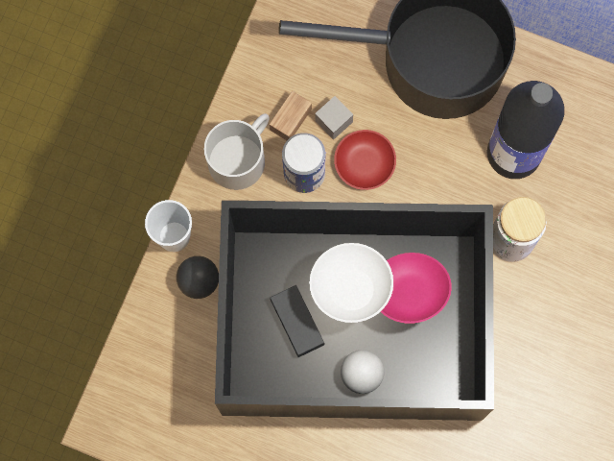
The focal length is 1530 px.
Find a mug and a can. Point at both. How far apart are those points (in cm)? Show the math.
Mug: pixel (236, 153), depth: about 245.1 cm
Can: pixel (303, 162), depth: about 232.4 cm
Gap in the image plane: about 11.0 cm
Depth gap = 245.1 - 232.4 = 12.7 cm
Distance = sqrt(gap in the image plane^2 + depth gap^2) = sqrt(11.0^2 + 12.7^2) = 16.8 cm
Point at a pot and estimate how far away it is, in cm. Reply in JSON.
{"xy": [436, 52], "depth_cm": 248.5}
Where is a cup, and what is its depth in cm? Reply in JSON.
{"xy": [169, 225], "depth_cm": 242.6}
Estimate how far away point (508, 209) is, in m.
2.278
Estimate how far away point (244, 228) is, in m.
2.391
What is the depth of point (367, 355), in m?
2.321
